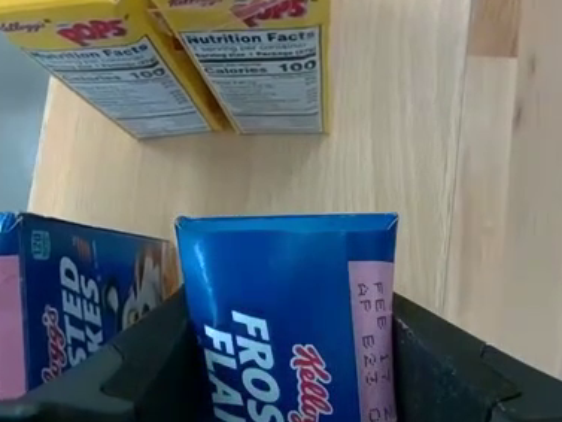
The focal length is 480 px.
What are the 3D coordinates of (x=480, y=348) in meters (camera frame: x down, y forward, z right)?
(0.021, 0.075, 0.030)

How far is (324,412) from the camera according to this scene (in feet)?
0.26

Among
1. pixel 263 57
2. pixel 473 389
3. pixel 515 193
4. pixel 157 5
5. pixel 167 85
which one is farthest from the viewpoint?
pixel 515 193

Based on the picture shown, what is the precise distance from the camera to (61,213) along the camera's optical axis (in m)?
0.23

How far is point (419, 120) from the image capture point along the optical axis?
0.22 meters

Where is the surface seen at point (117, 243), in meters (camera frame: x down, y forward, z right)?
(0.010, 0.140, -0.049)

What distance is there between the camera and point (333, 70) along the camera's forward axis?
22.3cm

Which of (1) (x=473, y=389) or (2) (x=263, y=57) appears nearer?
(1) (x=473, y=389)

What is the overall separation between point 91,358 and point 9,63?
5.000 ft

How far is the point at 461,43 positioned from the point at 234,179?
117mm

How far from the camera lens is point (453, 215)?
356 millimetres

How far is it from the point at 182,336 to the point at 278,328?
0.051 feet

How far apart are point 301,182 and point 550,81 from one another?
0.25 meters

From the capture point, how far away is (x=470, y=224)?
35.5 cm

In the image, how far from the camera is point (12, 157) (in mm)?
1287

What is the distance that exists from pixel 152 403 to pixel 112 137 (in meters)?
0.19

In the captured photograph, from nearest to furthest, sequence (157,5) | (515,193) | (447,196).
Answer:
(157,5), (447,196), (515,193)

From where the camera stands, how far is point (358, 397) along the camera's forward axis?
0.08 metres

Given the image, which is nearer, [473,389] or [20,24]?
[473,389]

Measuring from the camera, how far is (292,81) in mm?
156

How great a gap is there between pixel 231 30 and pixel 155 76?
3.9 cm

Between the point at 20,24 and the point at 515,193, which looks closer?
the point at 20,24

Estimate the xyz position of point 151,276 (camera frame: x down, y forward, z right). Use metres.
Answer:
(0.023, 0.167, -0.046)
